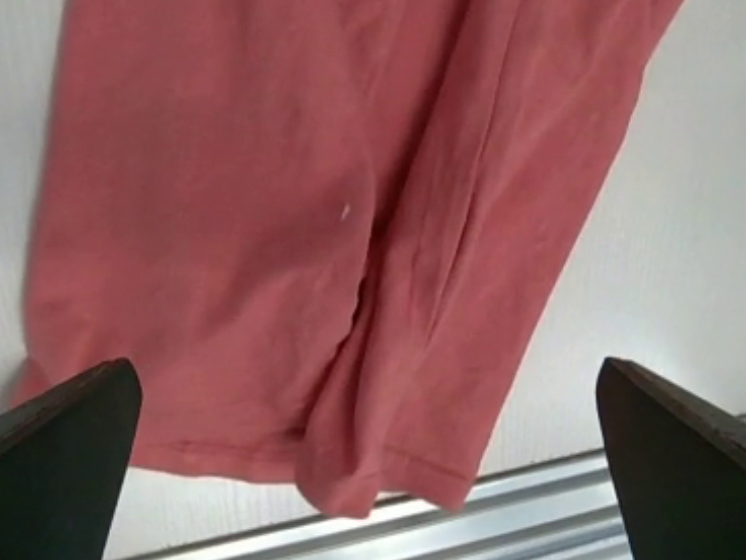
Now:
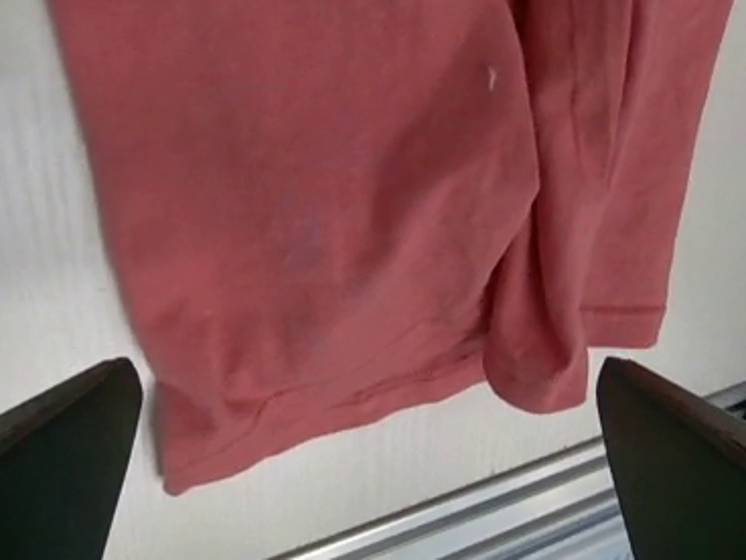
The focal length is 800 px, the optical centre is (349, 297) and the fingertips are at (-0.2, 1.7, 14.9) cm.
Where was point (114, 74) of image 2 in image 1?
[85, 114]
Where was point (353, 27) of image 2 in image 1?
[260, 143]
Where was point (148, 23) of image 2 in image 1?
[121, 89]
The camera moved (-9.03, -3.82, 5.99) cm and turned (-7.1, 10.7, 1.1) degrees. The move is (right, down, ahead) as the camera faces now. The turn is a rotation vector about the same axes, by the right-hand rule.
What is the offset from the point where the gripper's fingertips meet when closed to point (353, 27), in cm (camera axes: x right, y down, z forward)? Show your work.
Match in image 1: (260, 143)
Lens distortion: small
Corrected for the turn = (260, 143) rotated by (7.1, -10.7, -1.1) degrees = (94, 32)
Shift in x = 94 - 353 = -259 px
Pixels from centre = 94 - 349 = -255 px
Depth = (focal length × move right - pixels from centre × move ahead) / shift = (800 × (-9.03) - (-255) × 5.99) / (-259) = (-7224 - (-1527.45)) / (-259) = -5696.55 / (-259) = 22.0 cm
Right of the camera = (x - centre x) × depth / focal length = (353 - 349) × 22.0 / 800 = 0.1 cm
Down from the camera = (y - centre y) × depth / focal length = (27 - 297) × 22.0 / 800 = -7.4 cm
From the fingertips = (right, down, depth) - fingertips = (0.1, -7.4, 22.0) - (-0.2, 1.7, 14.9) = (0.3, -9.1, 7.1) cm
Would the fingertips close on that exact spot? no
